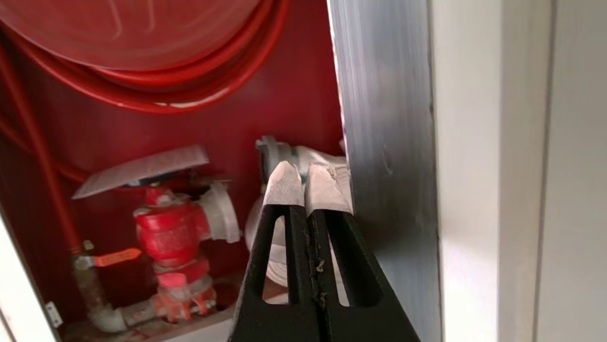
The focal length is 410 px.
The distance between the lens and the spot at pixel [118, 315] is 26 in.
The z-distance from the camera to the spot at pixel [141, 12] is 21 in.
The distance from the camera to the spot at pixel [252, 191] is 31 in.
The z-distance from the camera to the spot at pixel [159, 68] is 22 in.
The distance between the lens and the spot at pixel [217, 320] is 26 in.
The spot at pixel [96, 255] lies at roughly 26 in from the camera.
